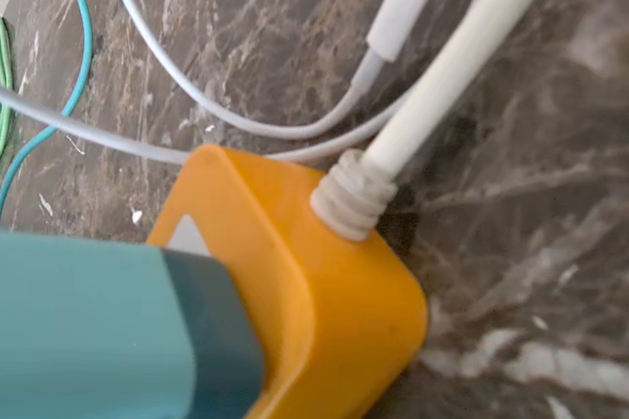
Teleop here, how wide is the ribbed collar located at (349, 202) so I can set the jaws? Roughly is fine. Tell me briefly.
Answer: Just about 12 mm.
